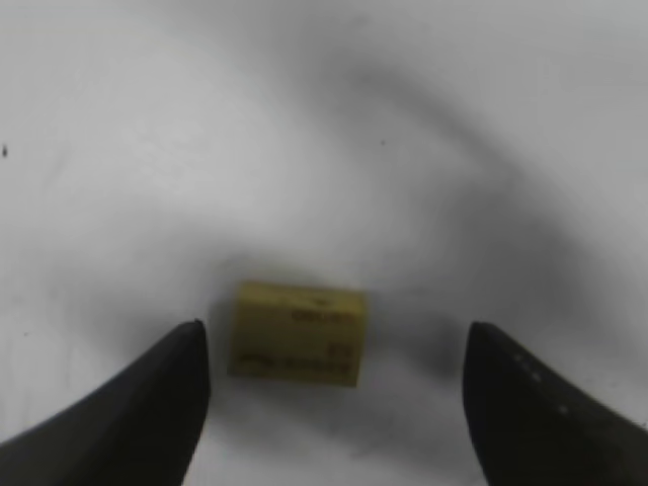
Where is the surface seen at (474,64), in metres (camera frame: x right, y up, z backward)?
(0.038, 0.040, -0.125)

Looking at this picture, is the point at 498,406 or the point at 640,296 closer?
the point at 498,406

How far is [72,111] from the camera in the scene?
12.6cm

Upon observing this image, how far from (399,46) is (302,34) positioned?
0.024 metres

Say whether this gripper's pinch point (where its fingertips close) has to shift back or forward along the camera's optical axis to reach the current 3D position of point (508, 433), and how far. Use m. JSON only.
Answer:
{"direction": "back", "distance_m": 0.026}

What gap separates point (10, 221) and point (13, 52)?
0.042 metres

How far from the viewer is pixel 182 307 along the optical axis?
5.31 inches

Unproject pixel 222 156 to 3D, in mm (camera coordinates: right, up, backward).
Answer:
(-26, 17, -128)

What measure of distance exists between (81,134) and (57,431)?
7.8 cm

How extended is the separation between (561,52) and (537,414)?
3.49 inches

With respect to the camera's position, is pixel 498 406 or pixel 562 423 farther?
pixel 498 406

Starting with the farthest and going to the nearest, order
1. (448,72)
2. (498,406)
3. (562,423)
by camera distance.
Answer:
(448,72)
(498,406)
(562,423)

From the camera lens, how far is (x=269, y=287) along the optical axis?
0.130 meters

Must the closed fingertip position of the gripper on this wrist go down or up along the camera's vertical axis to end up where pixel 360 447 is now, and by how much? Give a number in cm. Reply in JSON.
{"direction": "down", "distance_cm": 3.2}

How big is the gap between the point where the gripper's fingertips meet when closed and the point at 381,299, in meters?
0.023

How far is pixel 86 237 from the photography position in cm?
13.1

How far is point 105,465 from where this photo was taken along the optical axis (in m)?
0.070

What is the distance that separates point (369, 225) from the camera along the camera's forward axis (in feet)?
0.432

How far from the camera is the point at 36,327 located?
0.135 m

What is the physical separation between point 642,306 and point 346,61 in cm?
10.3

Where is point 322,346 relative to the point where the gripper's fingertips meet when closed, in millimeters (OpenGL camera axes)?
(-3, 1, -2)

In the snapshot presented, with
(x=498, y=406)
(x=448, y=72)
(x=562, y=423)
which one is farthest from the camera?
(x=448, y=72)

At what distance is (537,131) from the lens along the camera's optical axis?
0.421ft

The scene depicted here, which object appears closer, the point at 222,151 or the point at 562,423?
the point at 562,423

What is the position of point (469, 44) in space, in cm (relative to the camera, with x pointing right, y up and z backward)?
(3.6, 4.5, -12.4)

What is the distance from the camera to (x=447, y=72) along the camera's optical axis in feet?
0.412

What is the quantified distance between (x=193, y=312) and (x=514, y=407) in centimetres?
8.3
